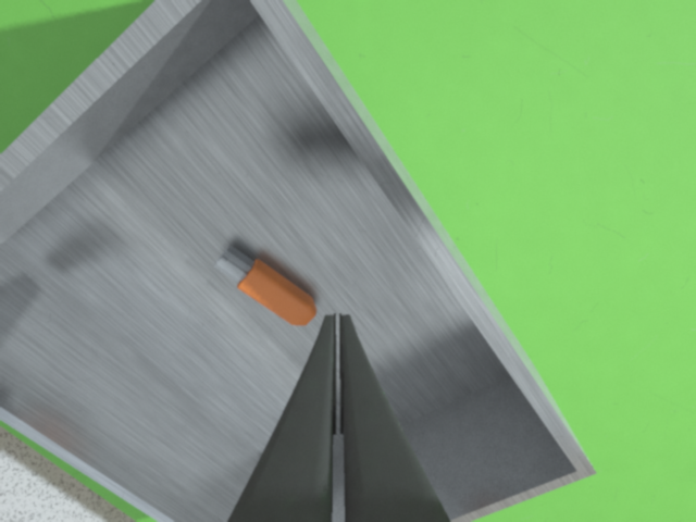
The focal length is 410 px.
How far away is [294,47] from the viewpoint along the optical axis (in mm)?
107

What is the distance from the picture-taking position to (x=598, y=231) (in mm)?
206

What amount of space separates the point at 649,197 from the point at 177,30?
0.698ft

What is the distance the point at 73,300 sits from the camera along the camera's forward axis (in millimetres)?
221

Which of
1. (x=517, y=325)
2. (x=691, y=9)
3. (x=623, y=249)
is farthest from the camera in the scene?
(x=517, y=325)

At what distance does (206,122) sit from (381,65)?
0.260 feet

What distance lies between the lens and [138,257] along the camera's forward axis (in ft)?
0.690

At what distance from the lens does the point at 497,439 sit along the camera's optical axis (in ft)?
0.720

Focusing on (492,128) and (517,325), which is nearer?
(492,128)

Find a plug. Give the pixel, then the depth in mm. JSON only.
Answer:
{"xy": [268, 287], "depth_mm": 204}

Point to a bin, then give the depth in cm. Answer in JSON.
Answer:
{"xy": [181, 335], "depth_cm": 23.3}

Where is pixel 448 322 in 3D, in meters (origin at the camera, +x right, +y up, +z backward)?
(0.056, -0.034, -0.229)

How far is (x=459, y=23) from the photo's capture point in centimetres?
16.5

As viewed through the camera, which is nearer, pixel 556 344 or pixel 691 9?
pixel 691 9

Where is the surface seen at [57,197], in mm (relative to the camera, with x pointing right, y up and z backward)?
(-139, 30, -196)

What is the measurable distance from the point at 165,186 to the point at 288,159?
60 millimetres

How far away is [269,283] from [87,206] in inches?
3.72

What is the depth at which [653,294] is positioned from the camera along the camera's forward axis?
0.732 feet

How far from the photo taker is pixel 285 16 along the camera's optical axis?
10.4cm
